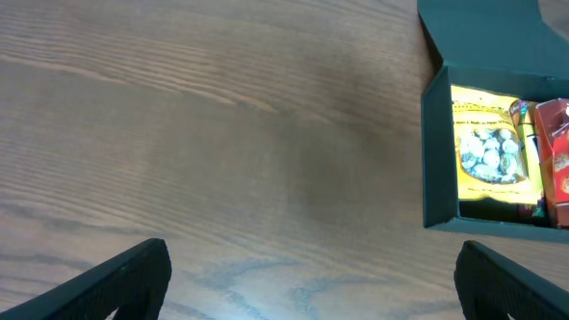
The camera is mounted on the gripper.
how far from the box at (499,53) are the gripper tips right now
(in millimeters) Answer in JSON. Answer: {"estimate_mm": 416}
